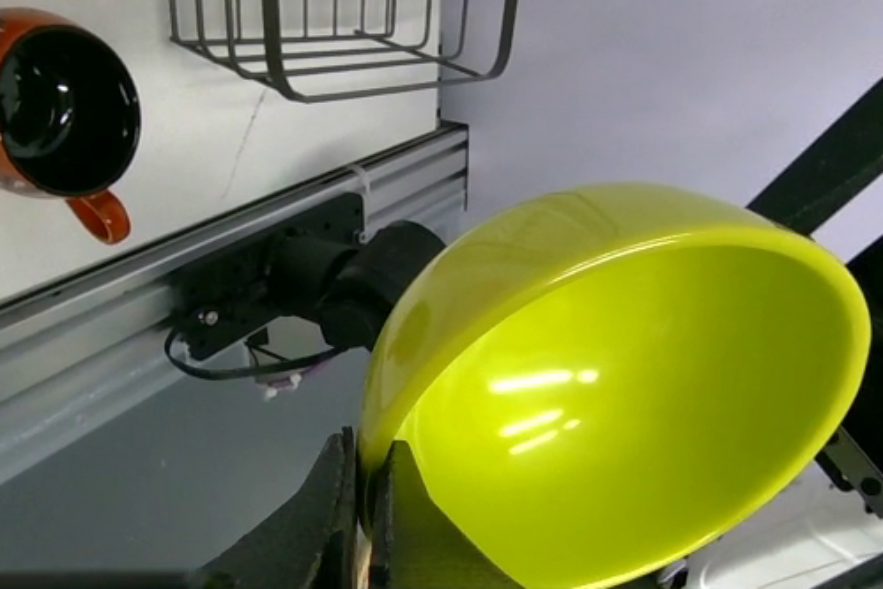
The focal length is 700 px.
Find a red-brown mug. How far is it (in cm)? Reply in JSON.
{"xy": [38, 110], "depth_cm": 33.2}
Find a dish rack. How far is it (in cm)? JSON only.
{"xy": [321, 18], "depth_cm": 49.9}
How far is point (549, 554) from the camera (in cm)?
18.0
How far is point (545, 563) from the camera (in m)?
0.179
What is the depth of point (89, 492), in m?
0.453
